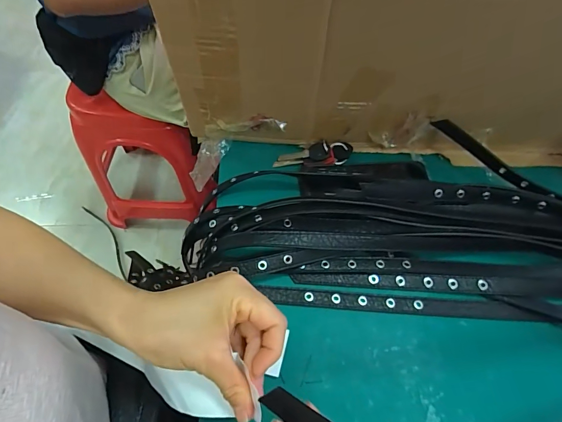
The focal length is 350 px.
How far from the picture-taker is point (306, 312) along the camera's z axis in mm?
376

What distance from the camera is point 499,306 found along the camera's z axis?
378 millimetres

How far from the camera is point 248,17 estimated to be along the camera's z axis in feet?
1.108

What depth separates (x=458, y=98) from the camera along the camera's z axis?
0.416 m

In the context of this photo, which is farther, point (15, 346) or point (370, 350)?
point (370, 350)

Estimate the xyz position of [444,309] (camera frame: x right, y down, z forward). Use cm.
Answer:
(17.7, 10.6, 38.0)

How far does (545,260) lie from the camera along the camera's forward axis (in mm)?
409

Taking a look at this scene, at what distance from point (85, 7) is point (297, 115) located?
1.213 ft

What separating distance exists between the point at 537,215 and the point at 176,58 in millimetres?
443

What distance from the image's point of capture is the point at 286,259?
0.386 metres

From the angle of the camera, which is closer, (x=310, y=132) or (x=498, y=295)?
(x=498, y=295)

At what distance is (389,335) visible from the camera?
365mm

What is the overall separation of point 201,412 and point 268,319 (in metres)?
0.097

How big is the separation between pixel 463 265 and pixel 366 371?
0.546 feet

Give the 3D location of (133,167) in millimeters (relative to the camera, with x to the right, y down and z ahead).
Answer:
(-561, -166, 1341)

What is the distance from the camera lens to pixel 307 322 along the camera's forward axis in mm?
371

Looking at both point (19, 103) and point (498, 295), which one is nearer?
point (498, 295)

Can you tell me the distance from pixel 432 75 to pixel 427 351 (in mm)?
295

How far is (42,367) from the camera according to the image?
0.216 meters

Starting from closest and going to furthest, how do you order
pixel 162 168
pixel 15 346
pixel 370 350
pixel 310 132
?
pixel 15 346, pixel 370 350, pixel 310 132, pixel 162 168

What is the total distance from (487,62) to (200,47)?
11.98 inches

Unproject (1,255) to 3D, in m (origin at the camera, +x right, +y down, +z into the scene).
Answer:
(-0.228, 0.036, 0.287)

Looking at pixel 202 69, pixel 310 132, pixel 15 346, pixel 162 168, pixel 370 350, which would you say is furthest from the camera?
pixel 162 168
